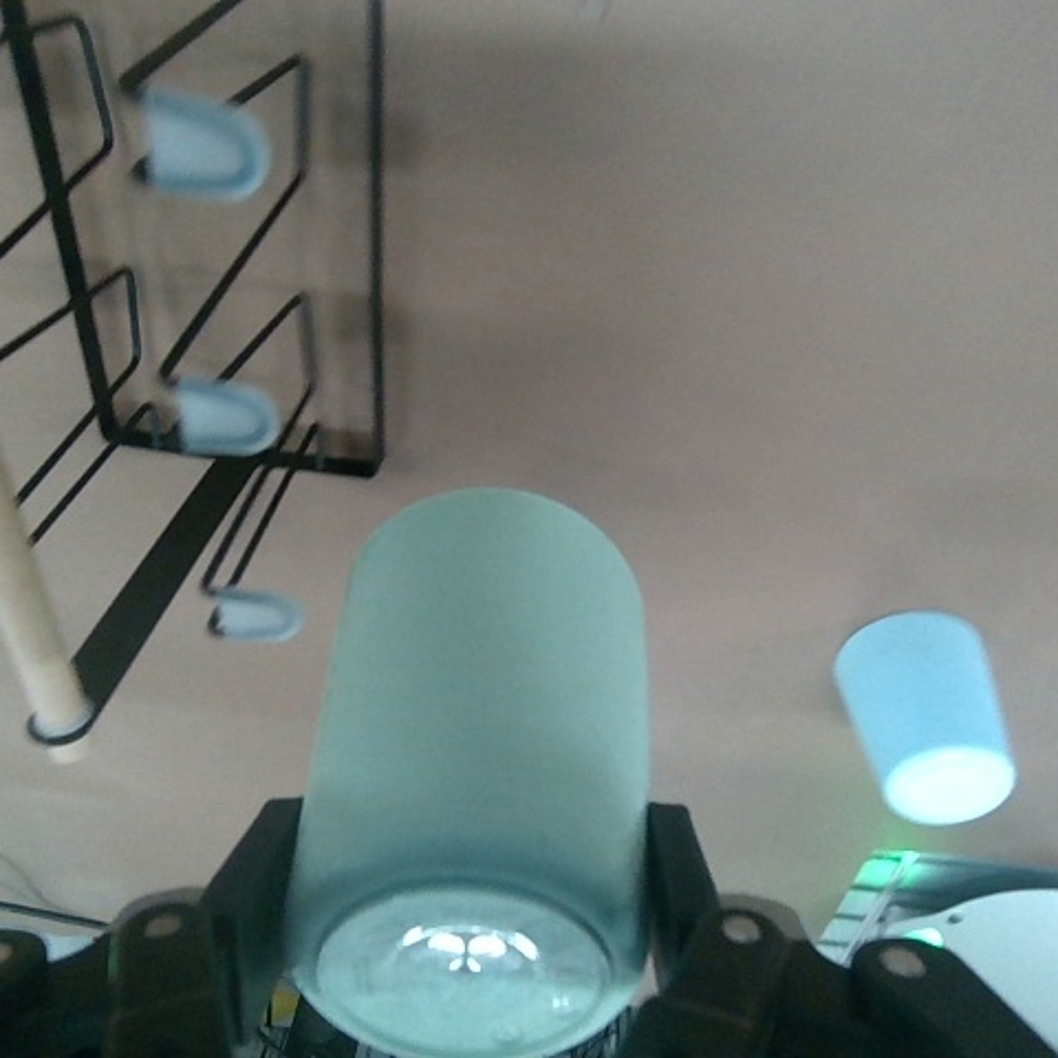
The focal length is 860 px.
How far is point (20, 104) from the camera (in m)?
0.319
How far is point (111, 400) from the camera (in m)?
0.390
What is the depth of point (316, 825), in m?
0.132
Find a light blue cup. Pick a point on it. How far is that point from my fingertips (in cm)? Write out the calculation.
Where the fingertips would meet: pixel (482, 842), depth ≈ 16.4 cm
Light blue cup: pixel (922, 719), depth ≈ 39.5 cm
Forward = object depth − fingertip depth = 39.5 − 16.4 = 23.1 cm
Right of the fingertips ≈ 18.9 cm
Down from the fingertips ≈ 2.7 cm
Total distance = √(forward² + right² + down²) = √(23.1² + 18.9² + 2.7²) = 30.0 cm
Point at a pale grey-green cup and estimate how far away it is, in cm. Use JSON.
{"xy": [474, 752], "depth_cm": 13.2}
